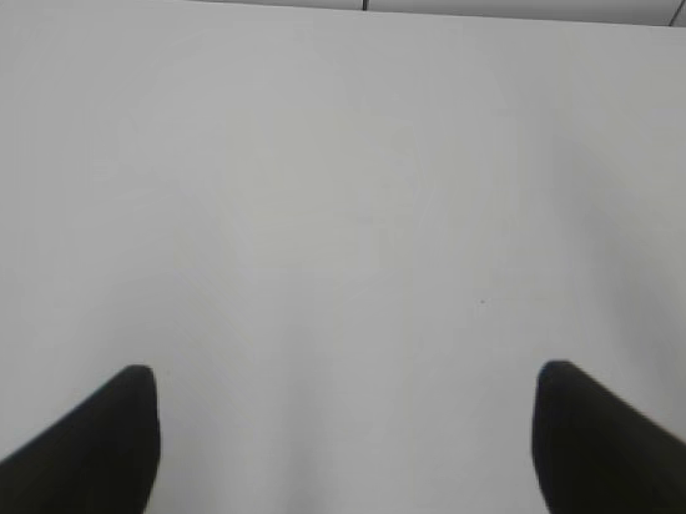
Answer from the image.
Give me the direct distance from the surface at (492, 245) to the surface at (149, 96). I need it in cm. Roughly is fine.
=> 32cm
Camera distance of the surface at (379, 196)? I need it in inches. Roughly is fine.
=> 19in
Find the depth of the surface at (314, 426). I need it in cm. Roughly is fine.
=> 35cm
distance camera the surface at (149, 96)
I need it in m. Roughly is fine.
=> 0.53m
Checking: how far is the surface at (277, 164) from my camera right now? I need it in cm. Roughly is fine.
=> 49cm
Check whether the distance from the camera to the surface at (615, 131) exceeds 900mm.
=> no
